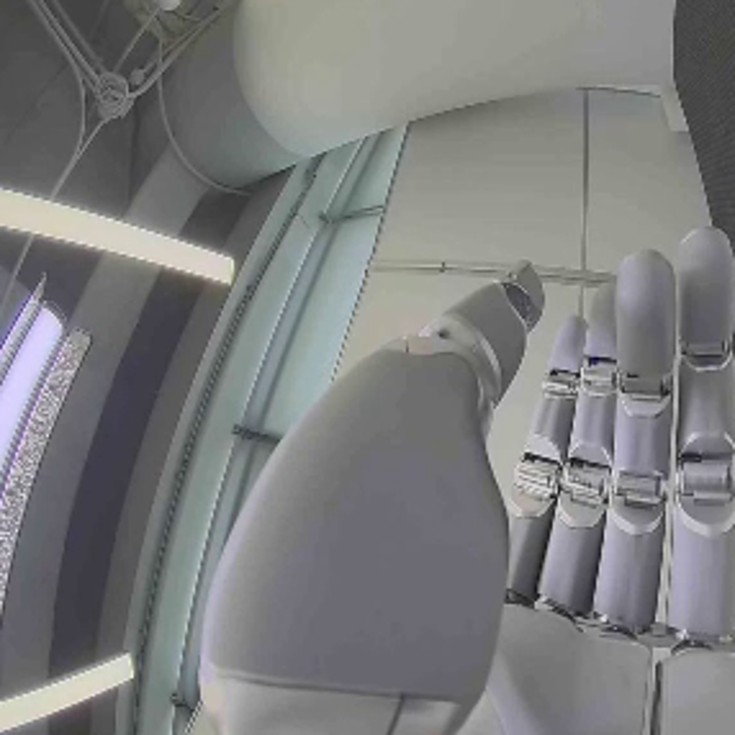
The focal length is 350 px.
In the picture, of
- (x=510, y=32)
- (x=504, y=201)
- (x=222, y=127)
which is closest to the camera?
(x=510, y=32)

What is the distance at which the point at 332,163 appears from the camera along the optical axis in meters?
2.326

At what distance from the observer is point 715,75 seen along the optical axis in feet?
0.713

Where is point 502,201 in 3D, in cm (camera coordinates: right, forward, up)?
(51.4, 127.9, 54.7)

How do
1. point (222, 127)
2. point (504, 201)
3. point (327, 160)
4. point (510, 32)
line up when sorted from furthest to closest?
point (327, 160), point (222, 127), point (504, 201), point (510, 32)

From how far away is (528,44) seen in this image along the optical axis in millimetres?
915

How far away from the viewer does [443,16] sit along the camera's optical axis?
3.144 ft

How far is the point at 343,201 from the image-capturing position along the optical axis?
7.641 feet

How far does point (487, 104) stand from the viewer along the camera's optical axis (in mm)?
1512

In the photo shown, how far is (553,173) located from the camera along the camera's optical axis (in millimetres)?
1198

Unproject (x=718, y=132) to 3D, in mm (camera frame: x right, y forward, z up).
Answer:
(387, 236, 244)

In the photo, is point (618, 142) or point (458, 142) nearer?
point (618, 142)

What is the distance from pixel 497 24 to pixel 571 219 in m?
0.623

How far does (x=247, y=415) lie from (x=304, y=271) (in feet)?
2.598

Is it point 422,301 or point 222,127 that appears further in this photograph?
point 222,127

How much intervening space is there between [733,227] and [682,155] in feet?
4.006

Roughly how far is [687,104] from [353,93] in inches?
50.67

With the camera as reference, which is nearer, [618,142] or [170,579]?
[618,142]

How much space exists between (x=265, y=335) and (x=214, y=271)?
67.9 centimetres

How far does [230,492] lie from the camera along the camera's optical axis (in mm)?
1981

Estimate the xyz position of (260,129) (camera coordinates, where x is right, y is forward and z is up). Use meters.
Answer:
(-0.572, 1.621, 0.931)

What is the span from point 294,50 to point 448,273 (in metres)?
0.973

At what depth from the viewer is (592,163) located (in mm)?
1119
